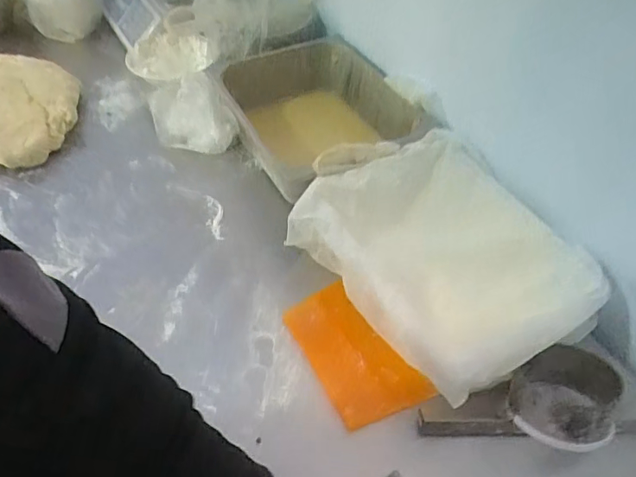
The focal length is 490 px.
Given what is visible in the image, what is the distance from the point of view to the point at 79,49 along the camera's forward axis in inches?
43.52

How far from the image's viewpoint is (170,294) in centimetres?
66.0

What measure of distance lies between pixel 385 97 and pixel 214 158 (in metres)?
0.309

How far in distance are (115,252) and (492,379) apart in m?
0.528

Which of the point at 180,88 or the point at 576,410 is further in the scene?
the point at 180,88

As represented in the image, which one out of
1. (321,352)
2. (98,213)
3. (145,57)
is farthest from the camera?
(145,57)

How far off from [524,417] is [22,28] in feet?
4.239

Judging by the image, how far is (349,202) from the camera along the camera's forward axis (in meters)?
0.660

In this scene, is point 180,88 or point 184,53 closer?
point 180,88

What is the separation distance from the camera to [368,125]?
0.911m

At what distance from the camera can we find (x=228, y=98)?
84.4 cm

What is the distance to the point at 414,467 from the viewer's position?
1.687 feet

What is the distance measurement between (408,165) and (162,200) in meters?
0.399

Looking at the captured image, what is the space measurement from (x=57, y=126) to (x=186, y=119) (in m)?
0.238

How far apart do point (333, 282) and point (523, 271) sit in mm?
237

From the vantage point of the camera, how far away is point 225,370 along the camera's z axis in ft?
1.925

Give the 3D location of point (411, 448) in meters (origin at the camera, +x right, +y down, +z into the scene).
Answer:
(0.100, 0.225, 0.528)

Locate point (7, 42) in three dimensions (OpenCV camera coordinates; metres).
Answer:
(-0.725, -0.457, 1.152)

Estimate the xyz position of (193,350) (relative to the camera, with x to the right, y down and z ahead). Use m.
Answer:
(-0.151, 0.136, 0.598)

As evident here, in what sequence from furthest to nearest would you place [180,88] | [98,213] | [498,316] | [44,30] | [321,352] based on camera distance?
1. [44,30]
2. [180,88]
3. [98,213]
4. [321,352]
5. [498,316]

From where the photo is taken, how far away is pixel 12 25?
1147 mm

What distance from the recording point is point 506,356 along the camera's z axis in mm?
499
